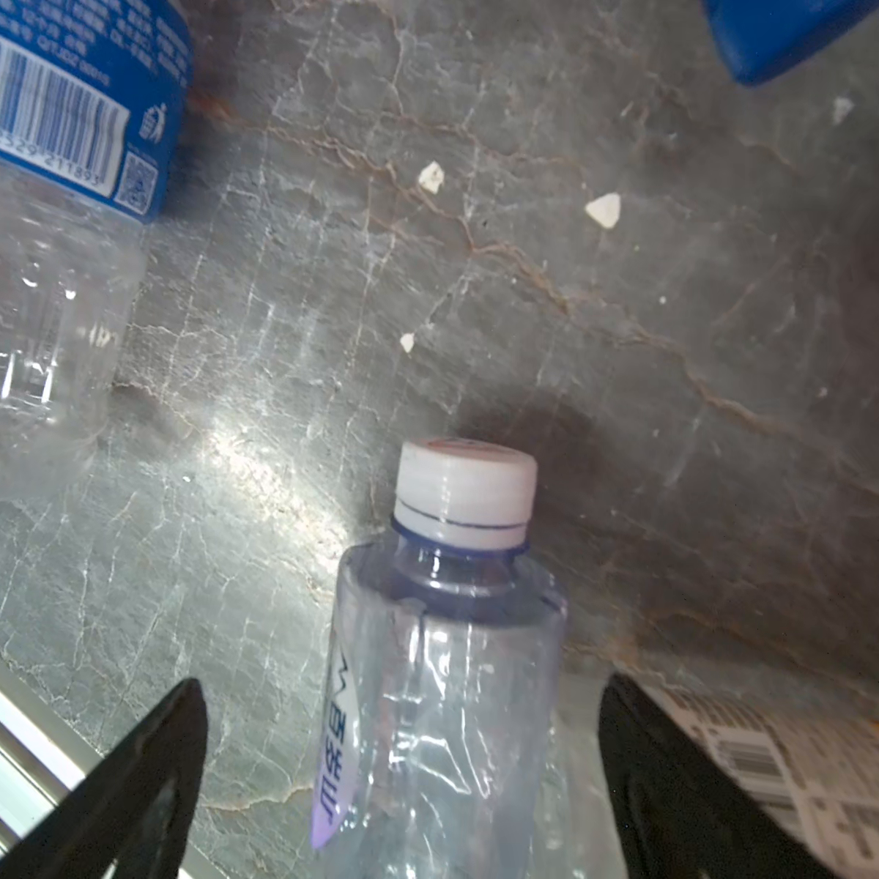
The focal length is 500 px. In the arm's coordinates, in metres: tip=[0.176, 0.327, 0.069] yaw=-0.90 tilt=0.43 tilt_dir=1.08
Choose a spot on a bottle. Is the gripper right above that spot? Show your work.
Bottle: at (451, 612)
Going straight down, the gripper lands at: (397, 687)
Gap right in the picture ≈ 0.010 m
Gap up in the picture ≈ 0.015 m
Picture right, in the arm's axes = (cos(yaw), sin(yaw)) = (cos(-0.90), sin(-0.90)) = (0.622, -0.783)
Picture up, in the arm's axes = (-sin(yaw), cos(yaw)) = (0.783, 0.622)
Move = gap right × picture right + gap up × picture up = 0.010 × (0.622, -0.783) + 0.015 × (0.783, 0.622) = (0.018, 0.001) m
New position = tip + move = (0.176, 0.327) + (0.018, 0.001) = (0.194, 0.328) m
Distance to move = √(0.018² + 0.001²) = 0.018 m
Lined up (within 0.02 m)? 0.018 < 0.02, so yes
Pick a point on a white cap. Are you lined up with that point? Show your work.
White cap: at (466, 483)
Going straight down, the gripper lands at: (397, 687)
Gap right in the picture ≈ 0.013 m
Gap up in the picture ≈ 0.039 m
Picture right, in the arm's axes = (cos(yaw), sin(yaw)) = (cos(-0.90), sin(-0.90)) = (0.622, -0.783)
Picture up, in the arm's axes = (-sin(yaw), cos(yaw)) = (0.783, 0.622)
Move = gap right × picture right + gap up × picture up = 0.013 × (0.622, -0.783) + 0.039 × (0.783, 0.622) = (0.039, 0.014) m
New position = tip + move = (0.176, 0.327) + (0.039, 0.014) = (0.215, 0.341) m
Distance to move = √(0.039² + 0.014²) = 0.041 m
Lined up (within 0.02 m)? 0.041 ≥ 0.02, so no
